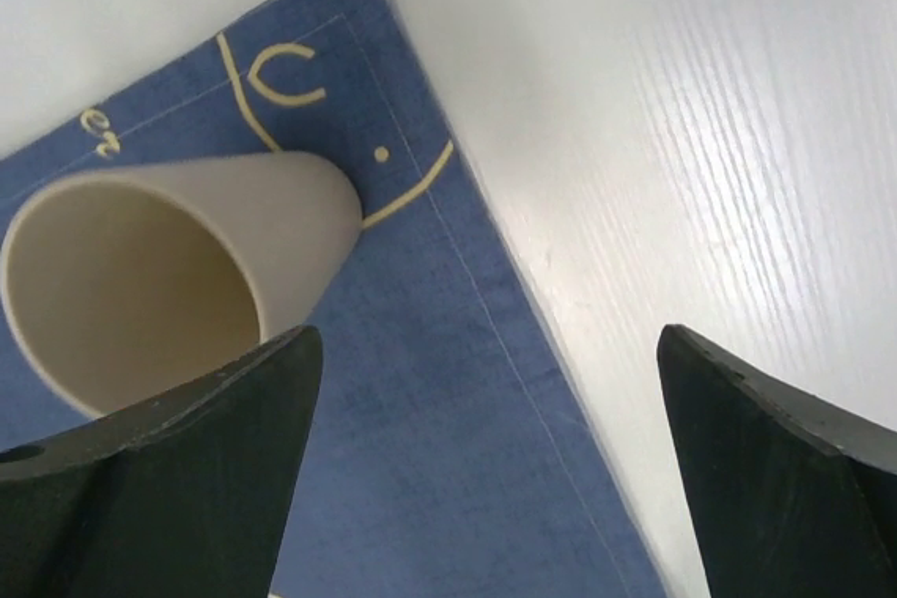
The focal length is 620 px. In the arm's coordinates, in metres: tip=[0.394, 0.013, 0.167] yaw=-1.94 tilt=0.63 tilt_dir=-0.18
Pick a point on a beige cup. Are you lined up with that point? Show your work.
Beige cup: at (143, 279)
Spot straight below the gripper: (534, 214)
Offset right in the image: about -0.146 m
Offset up in the image: about -0.016 m
Image right, in the arm's axes = (cos(yaw), sin(yaw)) = (cos(-1.94), sin(-1.94)) = (-0.361, -0.933)
Image up, in the arm's axes = (-sin(yaw), cos(yaw)) = (0.933, -0.361)
Move = offset right * image right + offset up * image up = -0.146 * (-0.361, -0.933) + (-0.016) * (0.933, -0.361) = (0.038, 0.142) m
Goal = tip + move = (0.394, 0.013) + (0.038, 0.142) = (0.432, 0.155) m
Length of the move = sqrt(0.038^2 + 0.142^2) = 0.147 m
Lined up (within 0.02 m)? 0.147 >= 0.02, so no
